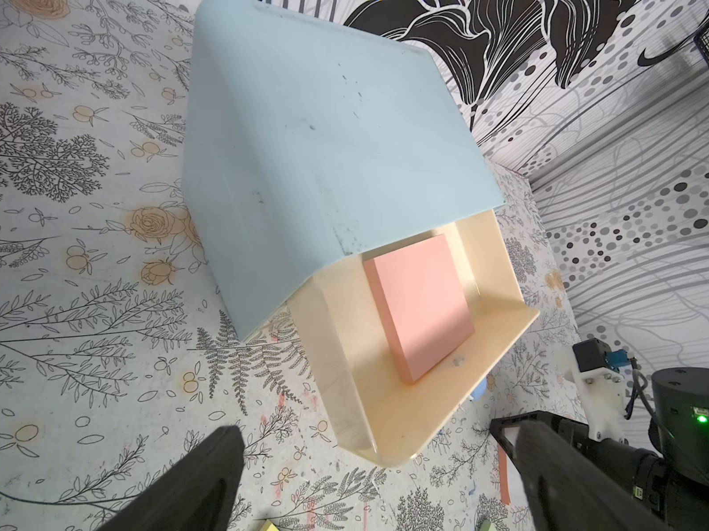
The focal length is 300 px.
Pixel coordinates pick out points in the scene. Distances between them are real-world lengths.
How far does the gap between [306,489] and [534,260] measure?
53.1cm

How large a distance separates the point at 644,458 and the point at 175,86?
1.712 feet

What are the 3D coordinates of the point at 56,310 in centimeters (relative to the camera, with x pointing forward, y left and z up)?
(20.6, 18.9, -2.7)

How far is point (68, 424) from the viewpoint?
0.624 feet

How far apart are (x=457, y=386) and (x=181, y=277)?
0.217m

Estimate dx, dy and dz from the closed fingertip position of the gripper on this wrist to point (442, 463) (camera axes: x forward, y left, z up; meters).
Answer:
(0.208, -0.085, -0.140)

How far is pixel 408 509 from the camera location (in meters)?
0.269

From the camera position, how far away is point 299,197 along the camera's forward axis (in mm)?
126

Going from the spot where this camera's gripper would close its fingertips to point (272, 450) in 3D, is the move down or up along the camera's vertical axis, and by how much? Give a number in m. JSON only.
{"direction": "down", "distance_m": 0.082}

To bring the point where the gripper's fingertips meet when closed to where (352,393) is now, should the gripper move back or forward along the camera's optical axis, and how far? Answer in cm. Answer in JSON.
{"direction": "forward", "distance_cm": 3.9}

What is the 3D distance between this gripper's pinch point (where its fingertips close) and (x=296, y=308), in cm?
7.4

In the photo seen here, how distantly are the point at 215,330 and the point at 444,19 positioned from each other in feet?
1.438

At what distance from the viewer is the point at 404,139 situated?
17.4 centimetres

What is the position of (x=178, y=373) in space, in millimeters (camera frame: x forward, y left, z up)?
(224, 125, -73)

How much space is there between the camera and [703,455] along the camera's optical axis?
0.184 metres

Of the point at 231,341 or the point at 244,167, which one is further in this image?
the point at 231,341

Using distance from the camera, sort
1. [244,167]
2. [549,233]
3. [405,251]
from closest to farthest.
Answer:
[244,167], [405,251], [549,233]

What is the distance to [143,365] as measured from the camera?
216 millimetres

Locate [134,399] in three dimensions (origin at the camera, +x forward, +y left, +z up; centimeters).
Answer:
(20.8, 14.4, -8.3)

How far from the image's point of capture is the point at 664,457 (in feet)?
0.693

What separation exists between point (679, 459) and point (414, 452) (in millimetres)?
224

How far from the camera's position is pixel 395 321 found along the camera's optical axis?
184 mm

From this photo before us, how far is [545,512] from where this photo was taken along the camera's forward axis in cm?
7.8

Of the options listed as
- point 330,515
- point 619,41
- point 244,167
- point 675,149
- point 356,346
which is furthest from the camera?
point 675,149

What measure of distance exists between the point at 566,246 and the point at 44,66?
2.712 feet

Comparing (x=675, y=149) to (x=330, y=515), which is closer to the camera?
(x=330, y=515)

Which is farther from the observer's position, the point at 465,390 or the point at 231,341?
the point at 231,341
